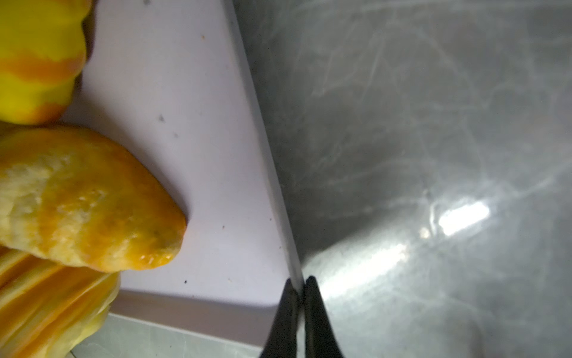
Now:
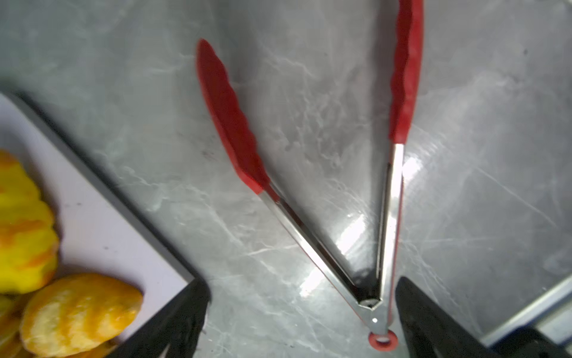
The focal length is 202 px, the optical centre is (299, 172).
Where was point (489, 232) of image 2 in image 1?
out of view
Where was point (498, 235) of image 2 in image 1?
out of view
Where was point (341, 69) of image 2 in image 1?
out of view
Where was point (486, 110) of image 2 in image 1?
out of view
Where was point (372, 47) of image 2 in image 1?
out of view
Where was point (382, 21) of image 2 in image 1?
out of view
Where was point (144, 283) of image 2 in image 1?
out of view
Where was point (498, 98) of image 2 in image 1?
out of view
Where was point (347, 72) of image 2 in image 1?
out of view
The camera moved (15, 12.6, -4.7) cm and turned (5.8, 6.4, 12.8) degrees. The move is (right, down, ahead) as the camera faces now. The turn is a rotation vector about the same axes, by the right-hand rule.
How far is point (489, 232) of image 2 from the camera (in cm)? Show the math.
Same point in image 1: out of view, so can't triangulate
Depth by eye ≈ 14.4 cm
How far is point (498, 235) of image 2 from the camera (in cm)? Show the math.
Same point in image 1: out of view, so can't triangulate
Depth by eye ≈ 14.3 cm
